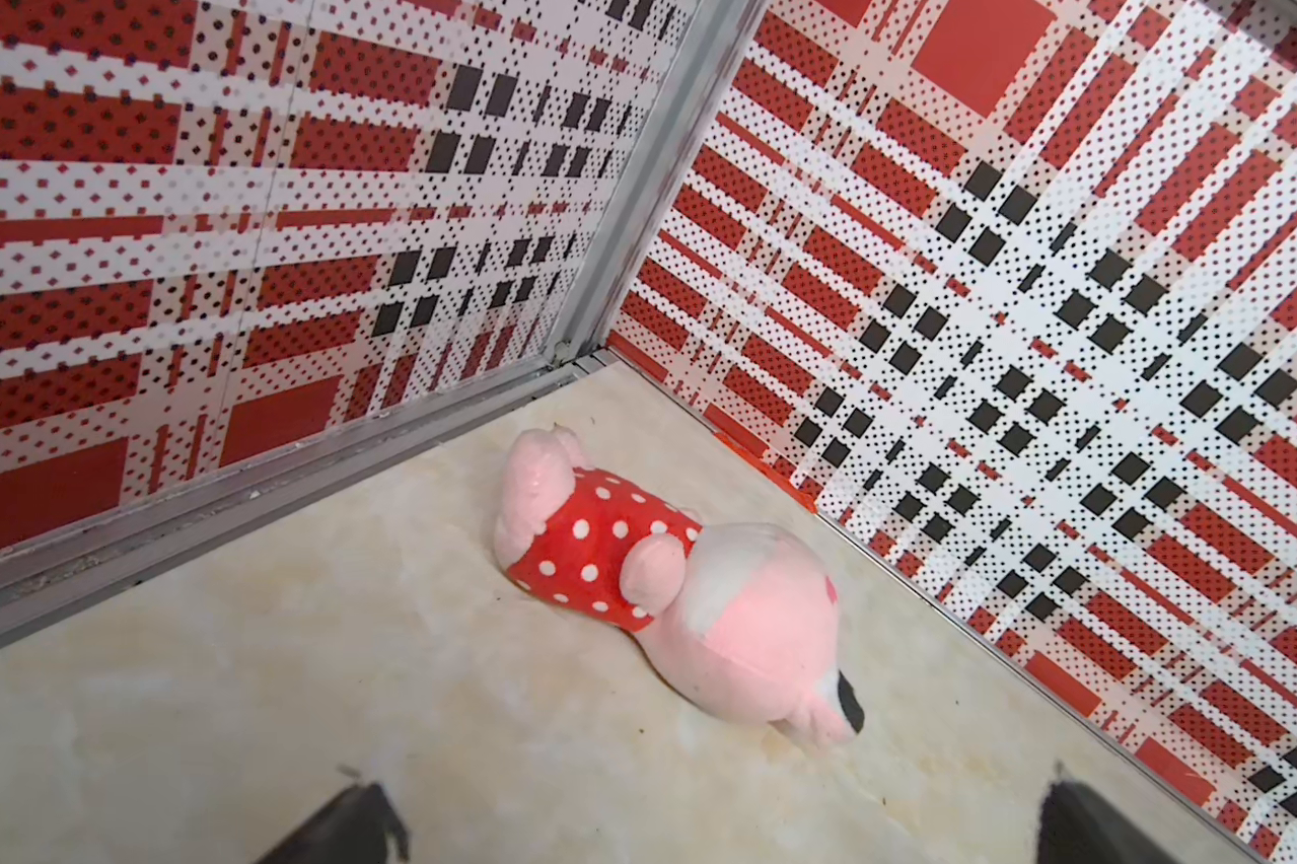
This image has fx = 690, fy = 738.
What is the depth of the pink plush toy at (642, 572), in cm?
32.0
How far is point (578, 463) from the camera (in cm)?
37.0
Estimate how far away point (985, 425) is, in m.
0.57
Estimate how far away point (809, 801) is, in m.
0.35
